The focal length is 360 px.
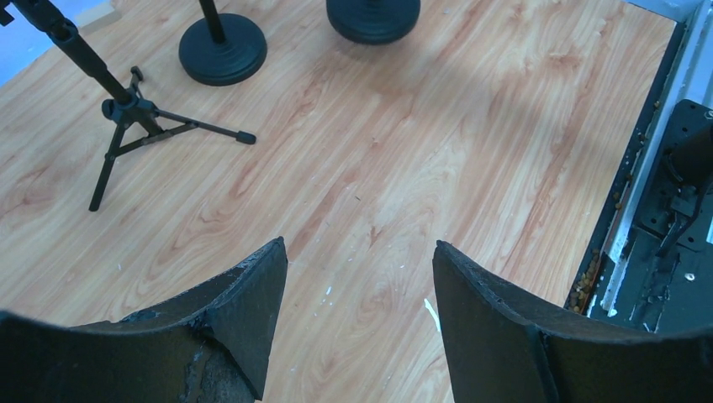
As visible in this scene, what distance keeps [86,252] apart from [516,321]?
0.446 meters

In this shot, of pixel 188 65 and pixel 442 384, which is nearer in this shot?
pixel 442 384

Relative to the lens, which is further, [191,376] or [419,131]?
[419,131]

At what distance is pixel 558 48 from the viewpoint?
1.627 feet

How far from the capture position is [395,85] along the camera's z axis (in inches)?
18.37

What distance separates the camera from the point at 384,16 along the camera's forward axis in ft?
1.395

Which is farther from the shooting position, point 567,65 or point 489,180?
point 567,65

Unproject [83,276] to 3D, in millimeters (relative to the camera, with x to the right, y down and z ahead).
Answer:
(-287, 74, 370)

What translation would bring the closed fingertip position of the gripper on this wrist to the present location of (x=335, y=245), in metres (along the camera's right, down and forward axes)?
(-0.027, 0.026, 0.238)

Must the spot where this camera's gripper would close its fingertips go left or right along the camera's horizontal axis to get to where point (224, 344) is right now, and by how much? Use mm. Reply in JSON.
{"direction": "left", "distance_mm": 29}

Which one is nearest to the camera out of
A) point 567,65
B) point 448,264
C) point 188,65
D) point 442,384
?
point 448,264

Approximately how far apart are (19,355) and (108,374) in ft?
0.048

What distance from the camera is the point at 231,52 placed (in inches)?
17.98

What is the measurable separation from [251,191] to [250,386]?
0.329m

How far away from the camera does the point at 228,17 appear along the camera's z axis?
19.01 inches

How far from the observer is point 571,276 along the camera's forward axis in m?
0.380

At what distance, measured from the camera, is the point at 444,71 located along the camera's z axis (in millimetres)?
477

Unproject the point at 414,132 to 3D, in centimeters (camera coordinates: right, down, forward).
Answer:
(6.2, -8.8, 44.1)

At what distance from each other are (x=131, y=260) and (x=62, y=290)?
0.070 metres

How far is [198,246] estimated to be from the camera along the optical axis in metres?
0.384

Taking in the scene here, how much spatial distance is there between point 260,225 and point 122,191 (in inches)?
6.46

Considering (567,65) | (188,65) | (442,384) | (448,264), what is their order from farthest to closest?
(567,65)
(188,65)
(442,384)
(448,264)

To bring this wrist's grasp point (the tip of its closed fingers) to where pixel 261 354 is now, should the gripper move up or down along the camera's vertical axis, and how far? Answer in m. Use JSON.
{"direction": "down", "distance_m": 0.029}

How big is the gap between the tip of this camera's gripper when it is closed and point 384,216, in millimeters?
252

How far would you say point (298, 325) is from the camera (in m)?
0.356

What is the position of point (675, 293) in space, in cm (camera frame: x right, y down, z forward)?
(32.1, 9.1, 37.0)

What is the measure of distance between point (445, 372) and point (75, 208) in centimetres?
42.8
